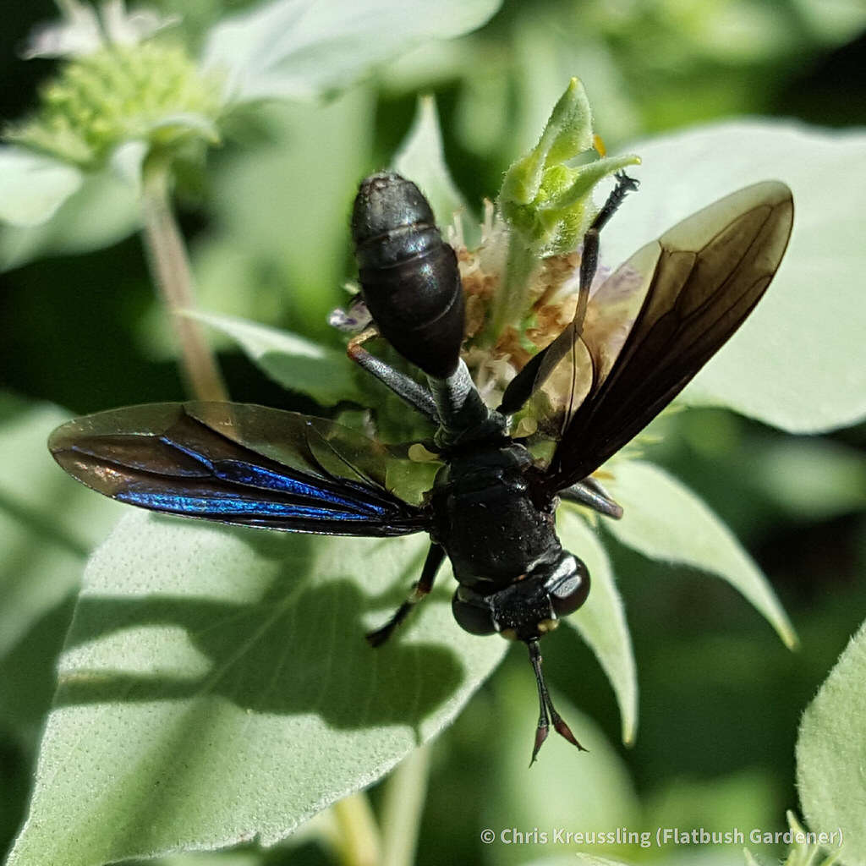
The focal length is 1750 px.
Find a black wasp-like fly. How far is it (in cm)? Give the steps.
Location: (469, 438)
Edge pixels: (121, 501), (781, 256)
Apparent size = √((781 - 121)² + (501 - 256)²) = 704 px
True size ≈ 2.5 cm
Distance from the camera = focal length × true size / apparent size = 1750 × 2.5 / 704 = 6.2 cm
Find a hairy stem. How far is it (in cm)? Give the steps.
Location: (178, 286)
Edge pixels: (146, 167), (207, 398)
Apparent size = √((207 - 146)² + (398 - 167)²) = 239 px
True size ≈ 1.2 cm
Distance from the camera = focal length × true size / apparent size = 1750 × 1.2 / 239 = 8.8 cm
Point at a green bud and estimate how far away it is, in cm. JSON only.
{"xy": [549, 203], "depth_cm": 6.0}
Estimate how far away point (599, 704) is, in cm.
10.0
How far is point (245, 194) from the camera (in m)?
0.109
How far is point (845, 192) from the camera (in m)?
0.077
